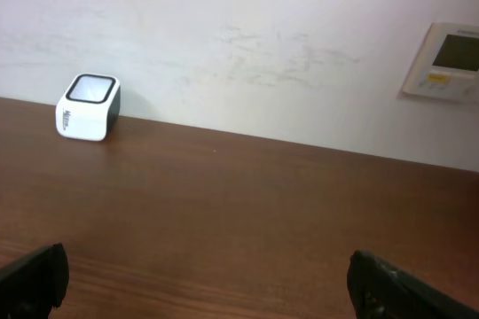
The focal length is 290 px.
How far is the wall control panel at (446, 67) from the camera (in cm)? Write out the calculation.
Physical size ≈ 12.9 cm
Endpoints: (443, 97), (453, 23)
Size in pixels = √((453 − 443)² + (97 − 23)²) = 75 px
Distance from the camera = focal length × physical size / size in pixels = 290 × 12.9 / 75 = 49.9 cm
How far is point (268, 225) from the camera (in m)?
0.381
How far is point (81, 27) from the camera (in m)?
0.561
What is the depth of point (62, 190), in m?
0.389
